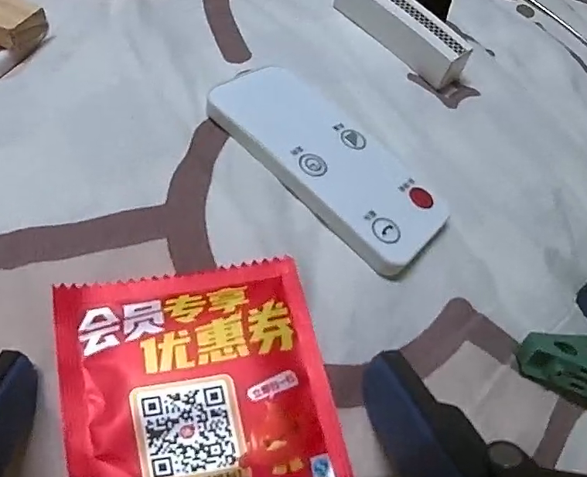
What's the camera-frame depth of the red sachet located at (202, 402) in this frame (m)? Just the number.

0.102

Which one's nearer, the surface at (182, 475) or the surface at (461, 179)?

surface at (182, 475)

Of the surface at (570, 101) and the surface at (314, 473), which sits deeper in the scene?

surface at (570, 101)

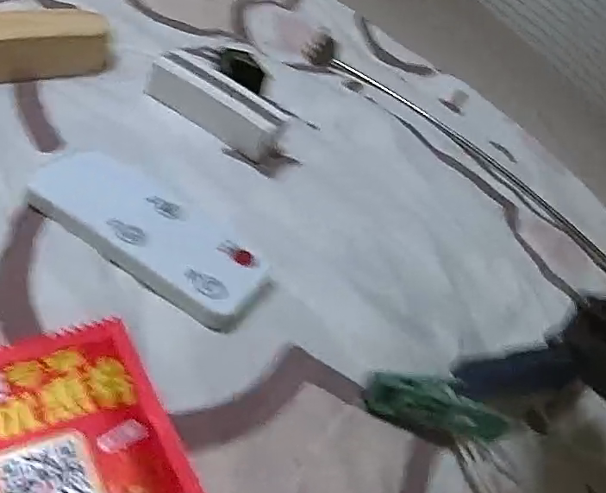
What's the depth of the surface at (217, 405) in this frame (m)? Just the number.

0.136

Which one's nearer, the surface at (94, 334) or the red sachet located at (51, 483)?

red sachet located at (51, 483)

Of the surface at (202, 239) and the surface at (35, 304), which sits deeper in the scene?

surface at (202, 239)

